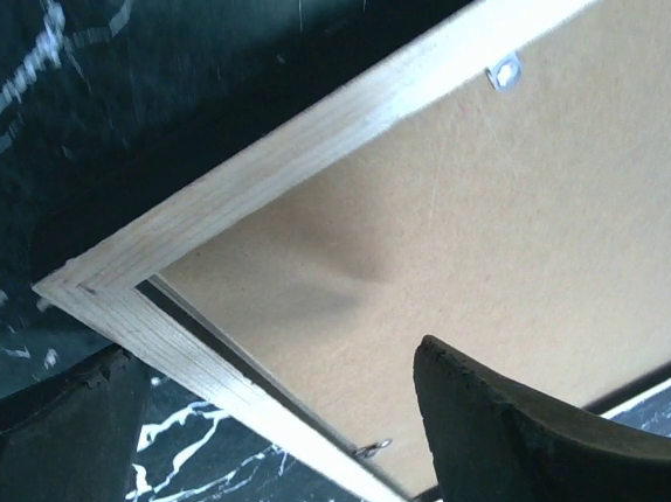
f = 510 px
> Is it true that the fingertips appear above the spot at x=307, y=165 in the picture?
No.
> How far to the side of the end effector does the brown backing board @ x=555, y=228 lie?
3.8 inches right.
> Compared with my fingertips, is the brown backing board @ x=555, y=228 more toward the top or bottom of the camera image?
Top.
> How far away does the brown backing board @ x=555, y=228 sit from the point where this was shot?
7.0 inches.
